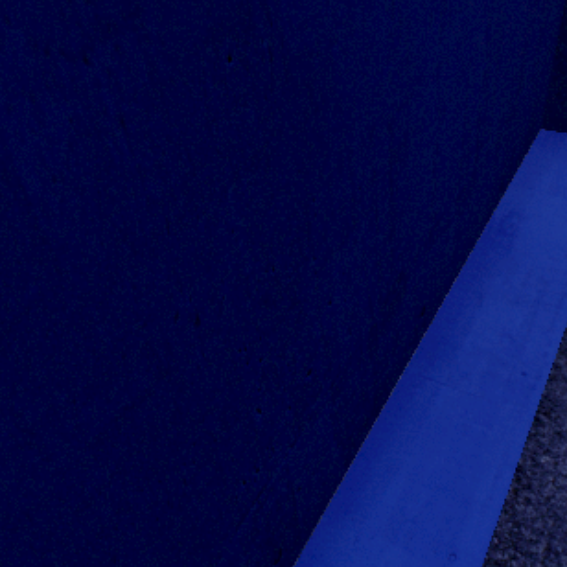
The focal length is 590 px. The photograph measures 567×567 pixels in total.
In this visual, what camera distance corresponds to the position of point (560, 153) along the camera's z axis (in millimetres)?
3180

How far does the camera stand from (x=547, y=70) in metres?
3.05

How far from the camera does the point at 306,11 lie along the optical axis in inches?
39.6

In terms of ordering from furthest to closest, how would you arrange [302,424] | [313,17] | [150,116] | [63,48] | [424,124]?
[424,124] → [302,424] → [313,17] → [150,116] → [63,48]

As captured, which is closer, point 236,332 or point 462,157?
point 236,332

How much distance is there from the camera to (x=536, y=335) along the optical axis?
2.26m

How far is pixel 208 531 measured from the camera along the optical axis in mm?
1228

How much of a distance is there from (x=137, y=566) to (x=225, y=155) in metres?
0.71

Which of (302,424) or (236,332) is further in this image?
(302,424)

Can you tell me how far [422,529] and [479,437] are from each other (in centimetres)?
39

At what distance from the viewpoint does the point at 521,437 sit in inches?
76.5

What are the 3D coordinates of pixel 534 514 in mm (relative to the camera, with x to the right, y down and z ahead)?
(809, 742, 1786)

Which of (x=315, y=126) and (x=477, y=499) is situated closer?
(x=315, y=126)

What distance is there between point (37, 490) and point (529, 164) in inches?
119

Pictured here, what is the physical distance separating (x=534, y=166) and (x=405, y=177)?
184cm

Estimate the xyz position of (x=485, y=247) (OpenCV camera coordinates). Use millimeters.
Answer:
(958, -166, 2688)

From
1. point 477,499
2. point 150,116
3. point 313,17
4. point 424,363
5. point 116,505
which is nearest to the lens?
point 150,116

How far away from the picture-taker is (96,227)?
757mm

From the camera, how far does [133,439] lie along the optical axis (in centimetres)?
93

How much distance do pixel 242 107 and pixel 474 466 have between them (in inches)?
58.3

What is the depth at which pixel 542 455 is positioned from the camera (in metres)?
1.93

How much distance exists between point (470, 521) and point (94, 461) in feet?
4.34

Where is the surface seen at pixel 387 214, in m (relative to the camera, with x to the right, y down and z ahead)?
(0.29, -0.19, 1.60)
